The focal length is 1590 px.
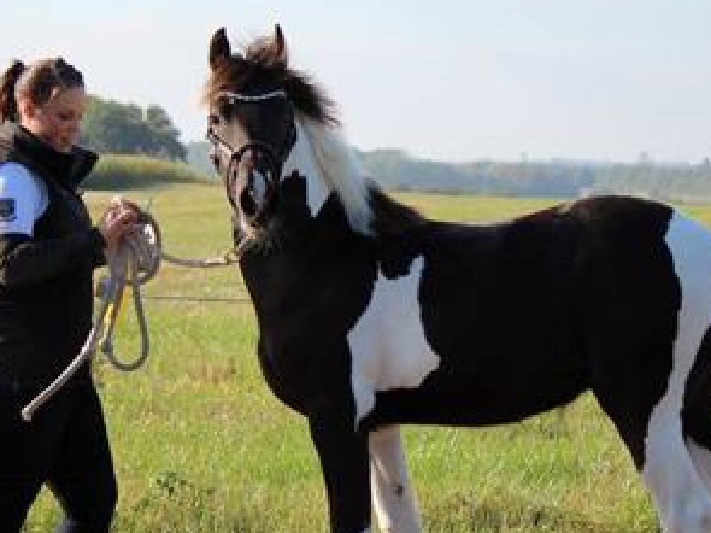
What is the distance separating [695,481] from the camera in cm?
563

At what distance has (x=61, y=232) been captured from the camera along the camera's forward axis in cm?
581

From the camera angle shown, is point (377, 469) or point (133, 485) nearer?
point (377, 469)

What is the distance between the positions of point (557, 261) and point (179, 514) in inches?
100

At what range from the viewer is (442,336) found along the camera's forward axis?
19.1ft

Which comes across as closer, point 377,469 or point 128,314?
point 377,469

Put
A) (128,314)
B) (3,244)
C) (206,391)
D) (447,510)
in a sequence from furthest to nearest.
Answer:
(128,314) > (206,391) > (447,510) > (3,244)

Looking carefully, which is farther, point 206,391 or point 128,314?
point 128,314

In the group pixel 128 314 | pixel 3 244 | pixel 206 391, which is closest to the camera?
pixel 3 244

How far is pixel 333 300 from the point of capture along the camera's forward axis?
579 centimetres

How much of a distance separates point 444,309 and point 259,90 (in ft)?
3.44

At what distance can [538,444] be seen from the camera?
1063 centimetres

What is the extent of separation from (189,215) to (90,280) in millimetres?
38959

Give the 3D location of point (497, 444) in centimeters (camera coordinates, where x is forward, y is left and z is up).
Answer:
(1079, -97, -122)

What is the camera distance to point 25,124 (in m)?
5.85

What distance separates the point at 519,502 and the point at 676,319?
235 centimetres

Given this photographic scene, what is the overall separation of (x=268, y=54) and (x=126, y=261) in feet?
3.08

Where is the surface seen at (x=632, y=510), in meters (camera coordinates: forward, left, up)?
(7.59, -1.33, -1.17)

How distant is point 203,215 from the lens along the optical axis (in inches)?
1774

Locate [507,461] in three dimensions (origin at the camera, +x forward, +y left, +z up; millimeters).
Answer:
(9726, -933, -1200)

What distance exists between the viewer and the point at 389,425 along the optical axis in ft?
19.7

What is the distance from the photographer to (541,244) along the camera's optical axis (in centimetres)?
587

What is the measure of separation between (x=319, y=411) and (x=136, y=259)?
36.1 inches
